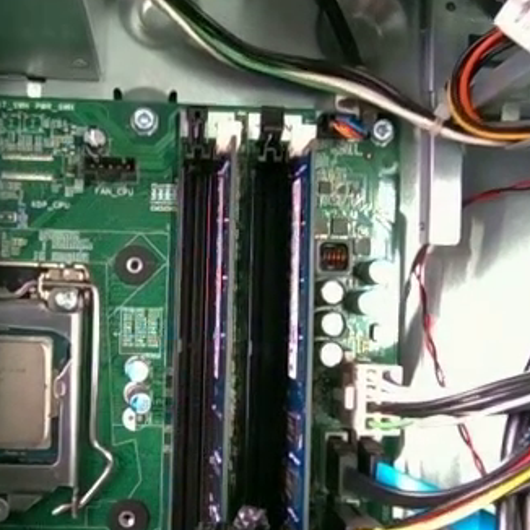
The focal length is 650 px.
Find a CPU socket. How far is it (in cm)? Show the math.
Position in the image: (7, 340)
Edge pixels: (6, 263), (8, 510)
Size in pixels = √((8 - 6)² + (510 - 263)²) = 247 px
Physical size ≈ 7.2 cm
Depth = focal length · physical size / size in pixels = 650 · 7.2 / 247 = 18.9 cm
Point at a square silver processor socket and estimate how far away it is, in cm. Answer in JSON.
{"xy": [0, 376], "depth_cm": 18.5}
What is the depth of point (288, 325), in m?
0.18
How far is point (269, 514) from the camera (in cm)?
18.6
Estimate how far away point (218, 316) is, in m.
0.18
